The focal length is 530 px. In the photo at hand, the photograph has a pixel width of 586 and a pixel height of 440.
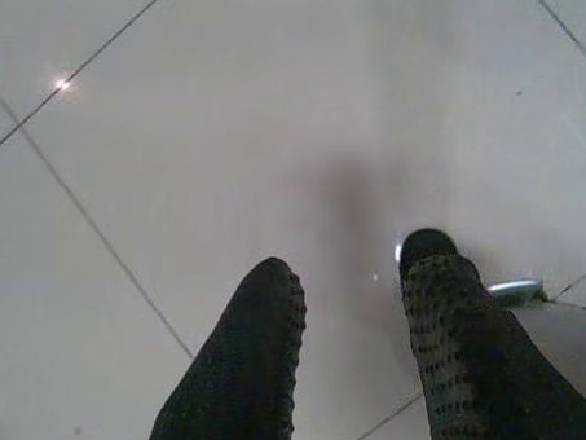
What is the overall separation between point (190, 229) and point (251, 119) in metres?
0.141

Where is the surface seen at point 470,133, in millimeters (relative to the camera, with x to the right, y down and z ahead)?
(187, -90, 554)

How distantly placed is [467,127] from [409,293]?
1.636 ft

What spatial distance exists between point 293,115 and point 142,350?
31.7 centimetres

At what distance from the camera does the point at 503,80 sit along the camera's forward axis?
21.68 inches

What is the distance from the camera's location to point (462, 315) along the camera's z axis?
75 mm

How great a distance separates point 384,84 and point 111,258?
365mm

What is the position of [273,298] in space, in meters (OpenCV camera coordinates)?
(-0.003, 0.013, 0.084)

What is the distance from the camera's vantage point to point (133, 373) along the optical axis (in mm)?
611

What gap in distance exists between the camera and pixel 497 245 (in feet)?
1.791

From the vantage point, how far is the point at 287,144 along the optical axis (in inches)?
22.99

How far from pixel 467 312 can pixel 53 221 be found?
0.635 meters

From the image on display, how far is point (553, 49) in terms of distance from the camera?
0.544 metres

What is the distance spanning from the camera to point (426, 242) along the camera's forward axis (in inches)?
21.55

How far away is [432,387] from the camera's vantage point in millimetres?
83

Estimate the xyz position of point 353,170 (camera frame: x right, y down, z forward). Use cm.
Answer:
(6.6, -5.3, 57.1)

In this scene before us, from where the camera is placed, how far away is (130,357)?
2.007ft

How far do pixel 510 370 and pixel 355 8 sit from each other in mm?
570
